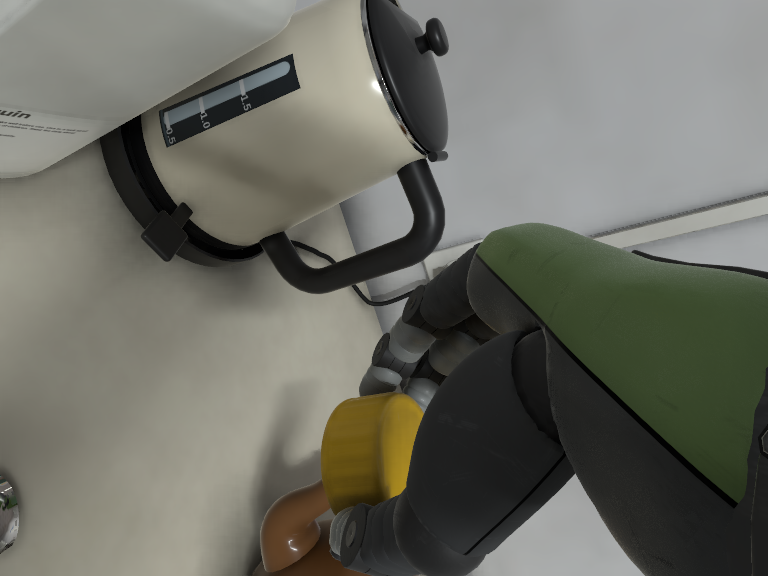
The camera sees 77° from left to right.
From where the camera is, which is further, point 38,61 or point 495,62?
point 495,62

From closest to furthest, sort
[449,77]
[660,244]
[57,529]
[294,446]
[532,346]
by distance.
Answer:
[532,346] → [57,529] → [294,446] → [660,244] → [449,77]

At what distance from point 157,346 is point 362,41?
255 millimetres

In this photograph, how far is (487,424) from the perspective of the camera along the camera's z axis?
3.43 inches

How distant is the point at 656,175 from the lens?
51.5cm

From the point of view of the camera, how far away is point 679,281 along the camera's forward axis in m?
0.070

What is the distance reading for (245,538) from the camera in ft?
1.276

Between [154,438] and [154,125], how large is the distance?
0.221 m

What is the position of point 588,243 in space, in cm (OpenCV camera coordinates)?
(4.4, -1.0, 10.4)

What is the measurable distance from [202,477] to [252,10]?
0.320 metres

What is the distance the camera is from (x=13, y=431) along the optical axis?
0.265 metres

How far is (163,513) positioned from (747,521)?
365 mm

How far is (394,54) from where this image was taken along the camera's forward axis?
0.957ft

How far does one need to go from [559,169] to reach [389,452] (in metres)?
0.474

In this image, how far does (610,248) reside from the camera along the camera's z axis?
3.90 inches

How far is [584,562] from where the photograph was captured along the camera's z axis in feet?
2.200

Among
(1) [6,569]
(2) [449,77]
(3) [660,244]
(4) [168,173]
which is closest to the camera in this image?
(1) [6,569]

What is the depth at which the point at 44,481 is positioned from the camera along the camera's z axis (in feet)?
0.897

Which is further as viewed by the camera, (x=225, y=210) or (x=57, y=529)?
(x=225, y=210)

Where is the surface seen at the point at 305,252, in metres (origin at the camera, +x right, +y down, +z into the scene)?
(-0.090, -0.041, 0.554)

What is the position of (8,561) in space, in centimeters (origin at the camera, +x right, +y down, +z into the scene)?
(-19.6, 14.2, 25.1)

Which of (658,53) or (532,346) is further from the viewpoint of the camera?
(658,53)

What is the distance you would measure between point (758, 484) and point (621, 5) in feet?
1.880
